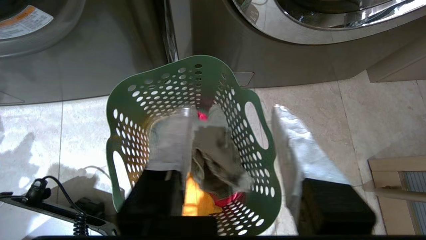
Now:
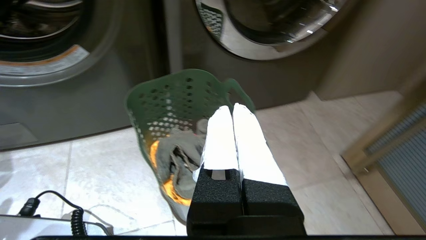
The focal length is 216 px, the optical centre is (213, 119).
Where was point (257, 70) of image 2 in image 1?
[296, 53]
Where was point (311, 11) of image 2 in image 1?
out of view
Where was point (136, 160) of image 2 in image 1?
hidden
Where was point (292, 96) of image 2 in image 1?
[334, 78]
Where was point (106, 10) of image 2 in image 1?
out of view
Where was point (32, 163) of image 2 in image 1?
[23, 125]
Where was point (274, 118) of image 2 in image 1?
[303, 100]
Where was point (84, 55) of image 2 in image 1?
[47, 19]
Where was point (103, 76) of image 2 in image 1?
[81, 47]
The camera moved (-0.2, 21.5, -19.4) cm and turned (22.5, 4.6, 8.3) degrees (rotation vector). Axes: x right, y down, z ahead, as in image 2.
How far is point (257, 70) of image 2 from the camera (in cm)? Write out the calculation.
Match in image 1: (296, 53)
Lens distortion: small
With the camera's turn undone = (296, 53) rotated by (-22.5, -4.6, -8.3) degrees = (270, 131)
Parallax in y = 131 - 70 = 61 px
Pixels from centre = 131 - 119 = 12 px
Depth = (focal length × move down - pixels from centre × move ahead) / parallax = (216 × 21.5 - 12 × (-19.4)) / 61 = (4644 - (-232.8)) / 61 = 4876.8 / 61 = 79.9 cm
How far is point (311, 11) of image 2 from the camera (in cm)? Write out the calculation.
Match in image 1: out of view, so can't triangulate
Depth by eye ≈ 70.2 cm
